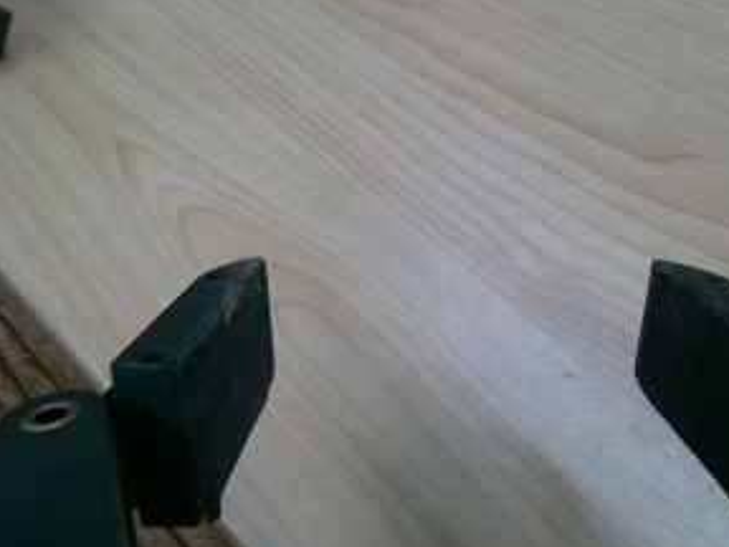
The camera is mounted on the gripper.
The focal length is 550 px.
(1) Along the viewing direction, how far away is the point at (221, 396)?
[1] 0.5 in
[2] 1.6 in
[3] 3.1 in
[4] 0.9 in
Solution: 3
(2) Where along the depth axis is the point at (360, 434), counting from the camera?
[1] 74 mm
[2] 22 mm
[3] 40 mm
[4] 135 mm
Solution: 4
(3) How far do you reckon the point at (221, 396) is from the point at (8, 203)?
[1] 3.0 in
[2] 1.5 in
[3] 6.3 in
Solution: 3
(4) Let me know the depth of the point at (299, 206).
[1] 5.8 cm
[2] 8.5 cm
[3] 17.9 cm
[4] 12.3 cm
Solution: 3
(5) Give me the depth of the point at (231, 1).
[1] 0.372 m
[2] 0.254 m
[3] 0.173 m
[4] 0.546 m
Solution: 2
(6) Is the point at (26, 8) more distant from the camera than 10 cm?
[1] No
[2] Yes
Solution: 2
